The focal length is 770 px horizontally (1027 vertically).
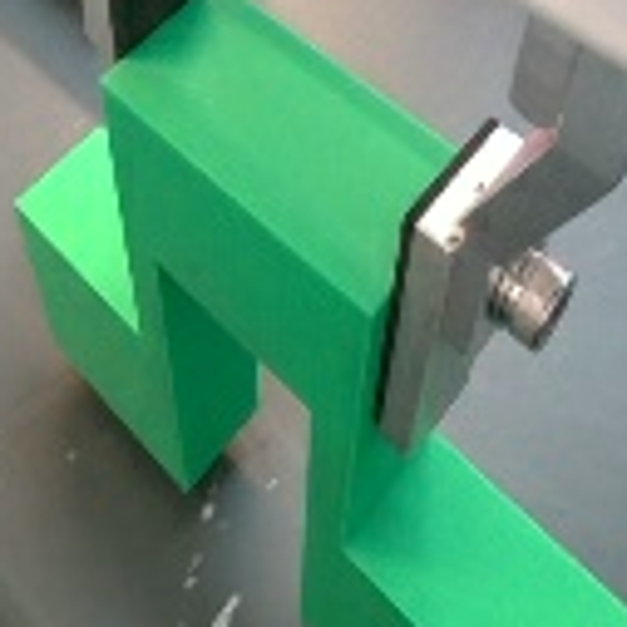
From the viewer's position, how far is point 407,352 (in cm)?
12.3

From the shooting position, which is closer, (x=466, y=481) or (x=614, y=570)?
(x=466, y=481)

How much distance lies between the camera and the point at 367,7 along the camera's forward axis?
1.092 feet

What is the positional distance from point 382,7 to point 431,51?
0.027 meters

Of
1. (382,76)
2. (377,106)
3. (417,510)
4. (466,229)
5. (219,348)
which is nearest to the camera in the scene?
(466,229)

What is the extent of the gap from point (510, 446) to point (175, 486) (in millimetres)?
103

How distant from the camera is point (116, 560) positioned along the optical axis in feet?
0.701

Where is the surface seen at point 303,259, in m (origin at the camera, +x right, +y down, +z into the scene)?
(-0.002, -0.006, 0.123)

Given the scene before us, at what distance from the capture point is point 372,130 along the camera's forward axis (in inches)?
5.39

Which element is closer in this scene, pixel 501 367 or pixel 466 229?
pixel 466 229

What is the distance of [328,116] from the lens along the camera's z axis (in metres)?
0.139

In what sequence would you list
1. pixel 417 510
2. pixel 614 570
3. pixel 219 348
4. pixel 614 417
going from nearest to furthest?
pixel 417 510 < pixel 219 348 < pixel 614 570 < pixel 614 417

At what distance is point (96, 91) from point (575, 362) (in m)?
0.190

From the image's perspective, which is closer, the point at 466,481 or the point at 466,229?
the point at 466,229

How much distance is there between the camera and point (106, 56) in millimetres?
148

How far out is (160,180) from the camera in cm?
14.3

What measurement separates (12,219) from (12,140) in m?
0.030

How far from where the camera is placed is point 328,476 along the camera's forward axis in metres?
0.150

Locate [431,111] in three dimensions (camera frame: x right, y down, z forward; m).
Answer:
(0.044, -0.057, 0.308)

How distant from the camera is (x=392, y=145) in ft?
0.444

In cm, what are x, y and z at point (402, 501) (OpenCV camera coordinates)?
(1.9, 3.1, 16.7)

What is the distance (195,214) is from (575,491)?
0.487ft

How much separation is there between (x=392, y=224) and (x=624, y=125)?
0.041 meters
